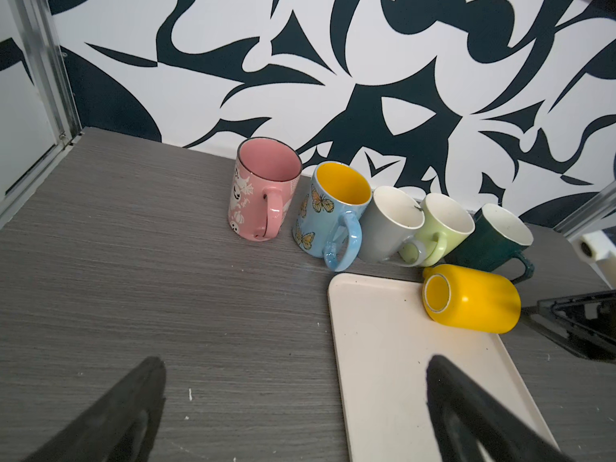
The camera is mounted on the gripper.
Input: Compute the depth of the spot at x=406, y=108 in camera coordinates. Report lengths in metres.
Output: 0.523 metres
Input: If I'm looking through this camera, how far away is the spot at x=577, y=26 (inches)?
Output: 18.2 inches
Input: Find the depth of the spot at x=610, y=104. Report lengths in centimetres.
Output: 57.3 centimetres
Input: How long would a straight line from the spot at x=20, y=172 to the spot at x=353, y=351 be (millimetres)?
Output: 524 millimetres
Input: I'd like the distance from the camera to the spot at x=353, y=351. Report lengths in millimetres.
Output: 345 millimetres
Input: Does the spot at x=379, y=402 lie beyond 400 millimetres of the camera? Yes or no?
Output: no
